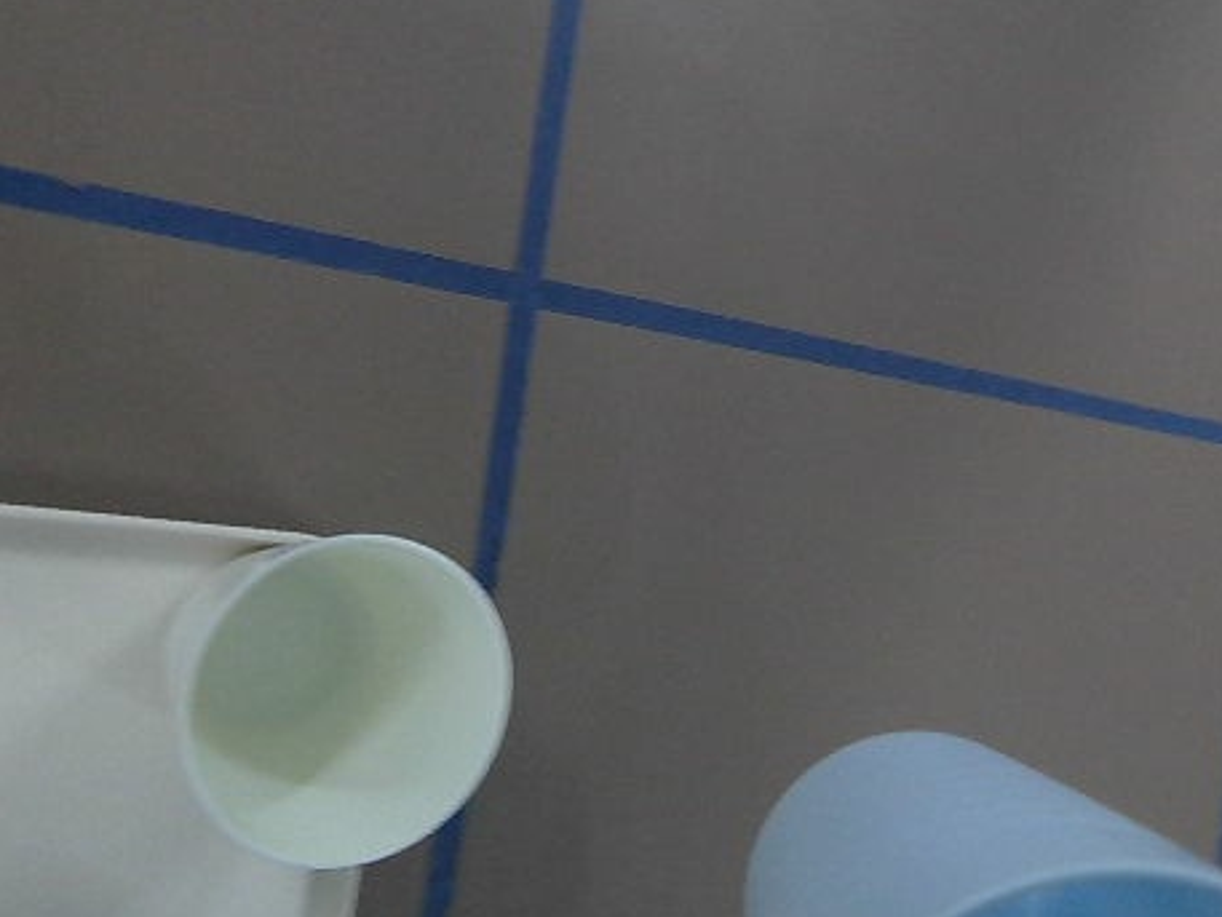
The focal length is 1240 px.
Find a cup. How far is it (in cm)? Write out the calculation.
Position in the image: (338, 667)
Edge pixels: (320, 541), (369, 858)
Size in the image = √((369 − 320)² + (858 − 541)²) = 321 px
Actual size ≈ 9.1 cm
Distance from the camera = focal length × actual size / size in the image = 1240 × 9.1 / 321 = 35.2 cm
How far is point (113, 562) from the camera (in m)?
0.35
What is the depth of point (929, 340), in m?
0.54
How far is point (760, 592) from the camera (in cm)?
49.5
